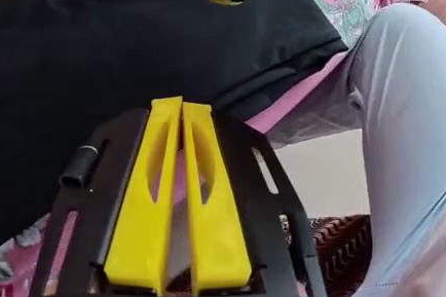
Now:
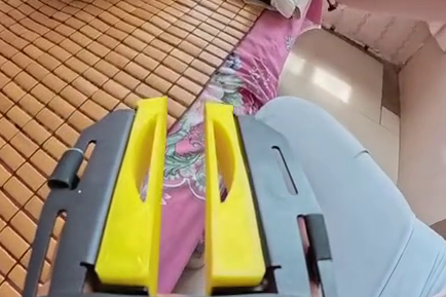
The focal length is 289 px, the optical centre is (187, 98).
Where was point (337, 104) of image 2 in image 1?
hidden
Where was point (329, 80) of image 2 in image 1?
hidden
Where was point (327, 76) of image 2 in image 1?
hidden
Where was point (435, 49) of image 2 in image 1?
out of view
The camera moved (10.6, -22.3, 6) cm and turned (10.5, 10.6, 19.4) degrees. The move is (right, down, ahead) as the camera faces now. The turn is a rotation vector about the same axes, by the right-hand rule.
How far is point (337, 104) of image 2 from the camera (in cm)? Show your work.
In image 1: hidden, so can't triangulate
Depth by eye ≈ 145.5 cm
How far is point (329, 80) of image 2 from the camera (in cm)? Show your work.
In image 1: hidden, so can't triangulate
Depth by eye ≈ 155.2 cm
